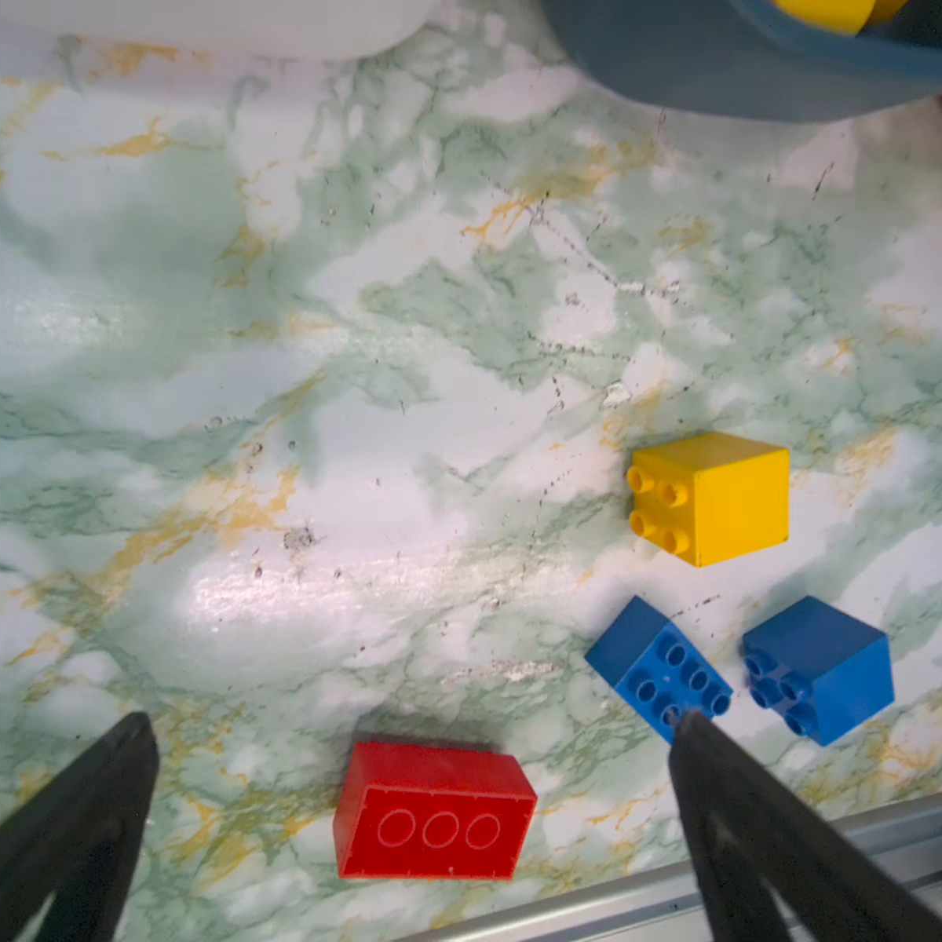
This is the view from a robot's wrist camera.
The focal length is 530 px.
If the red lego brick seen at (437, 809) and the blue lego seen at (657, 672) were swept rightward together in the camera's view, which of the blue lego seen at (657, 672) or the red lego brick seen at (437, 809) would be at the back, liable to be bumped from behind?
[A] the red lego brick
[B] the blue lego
[A]

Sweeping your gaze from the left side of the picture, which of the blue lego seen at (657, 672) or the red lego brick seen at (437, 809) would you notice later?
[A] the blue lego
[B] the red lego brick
[A]

